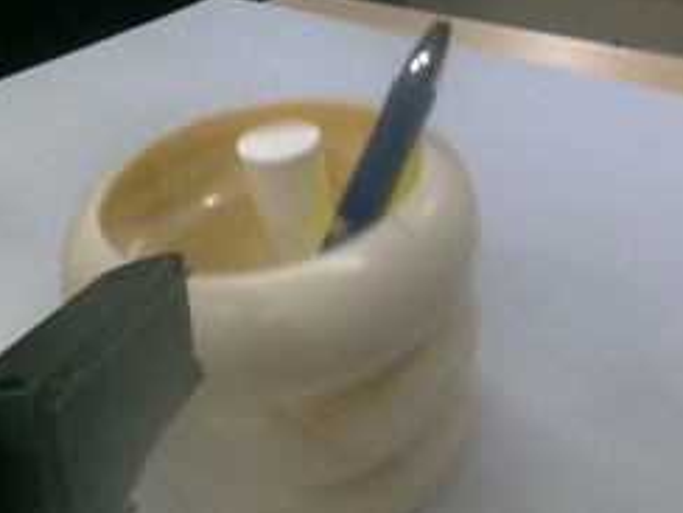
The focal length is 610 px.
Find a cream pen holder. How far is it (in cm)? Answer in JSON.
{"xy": [317, 433], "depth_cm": 13.5}
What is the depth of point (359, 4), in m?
0.618
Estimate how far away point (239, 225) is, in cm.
18.9
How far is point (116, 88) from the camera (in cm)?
44.3
